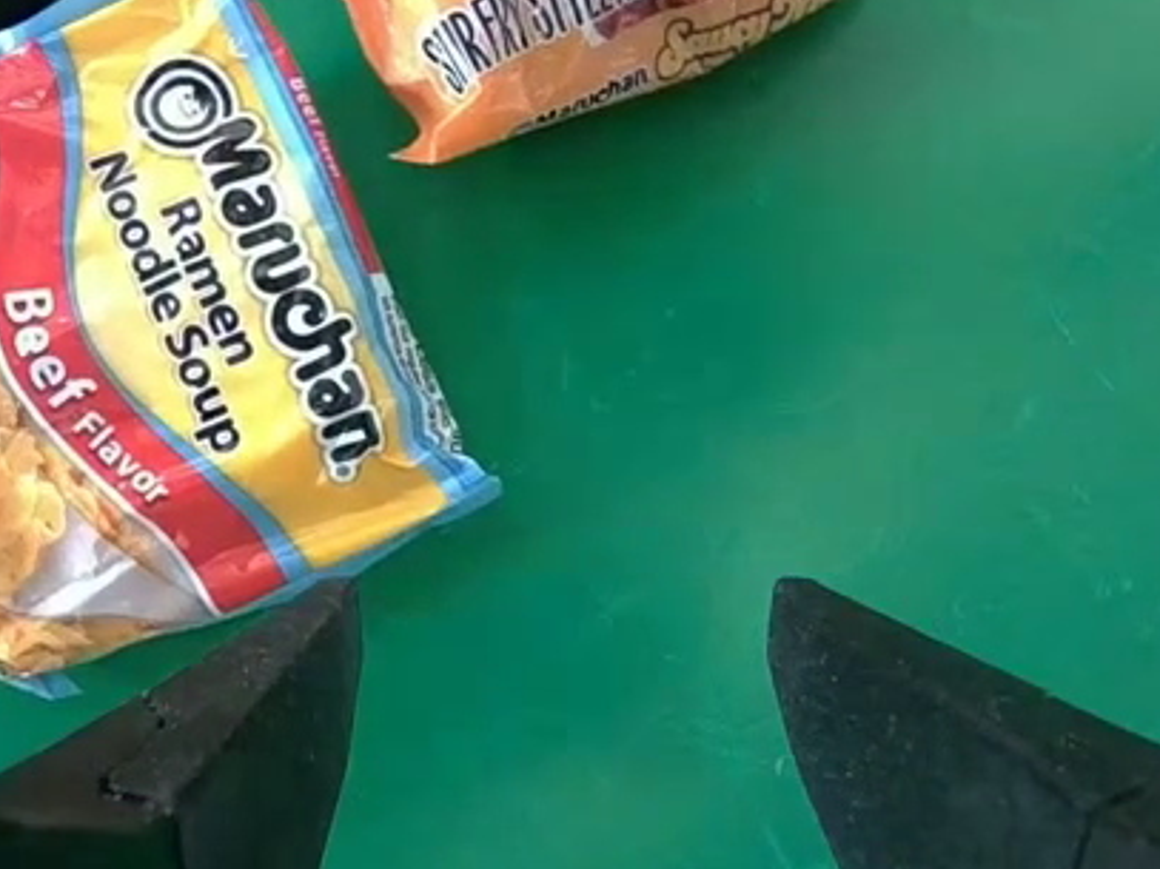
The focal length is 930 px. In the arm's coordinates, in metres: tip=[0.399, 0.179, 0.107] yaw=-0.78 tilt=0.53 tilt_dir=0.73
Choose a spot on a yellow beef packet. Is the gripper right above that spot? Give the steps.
Yellow beef packet: pixel (106, 334)
Where the gripper would land: (514, 621)
Gap right in the picture ~ -0.084 m
Gap up in the picture ~ 0.056 m
Picture right, in the arm's axes = (cos(yaw), sin(yaw)) = (cos(-0.78), sin(-0.78)) = (0.711, -0.703)
Picture up, in the arm's axes = (-sin(yaw), cos(yaw)) = (0.703, 0.711)
Move = gap right * picture right + gap up * picture up = -0.084 * (0.711, -0.703) + 0.056 * (0.703, 0.711) = (-0.020, 0.099) m
Goal = tip + move = (0.399, 0.179) + (-0.020, 0.099) = (0.379, 0.278) m
Distance to move = sqrt((-0.020)**2 + 0.099**2) = 0.101 m
Lined up (within 0.02 m)? 0.101 >= 0.02, so no
